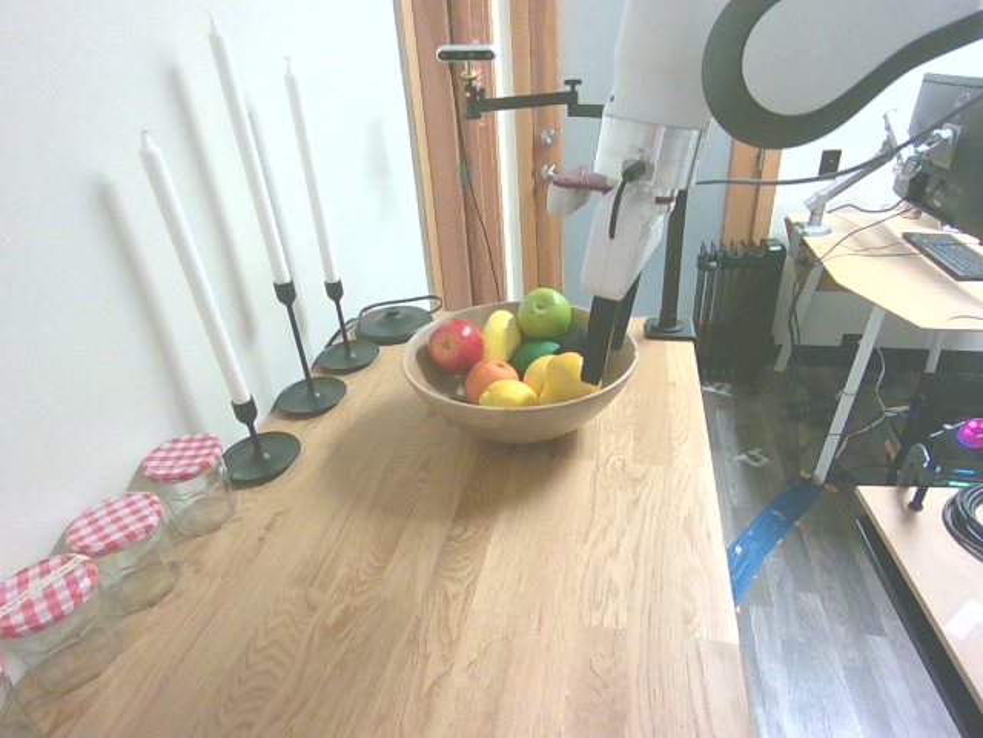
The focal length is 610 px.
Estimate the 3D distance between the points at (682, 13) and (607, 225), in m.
0.154
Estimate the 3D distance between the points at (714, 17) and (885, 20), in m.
0.130
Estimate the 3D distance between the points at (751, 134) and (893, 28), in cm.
8.5
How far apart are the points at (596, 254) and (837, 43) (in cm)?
19.3
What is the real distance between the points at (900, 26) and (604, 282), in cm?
22.7
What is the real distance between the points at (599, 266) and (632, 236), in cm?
3.3
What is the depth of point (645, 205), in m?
0.460
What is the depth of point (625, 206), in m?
0.450
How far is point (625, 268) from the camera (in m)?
0.461
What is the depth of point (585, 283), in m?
0.480
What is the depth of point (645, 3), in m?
0.441
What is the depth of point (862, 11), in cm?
33.4
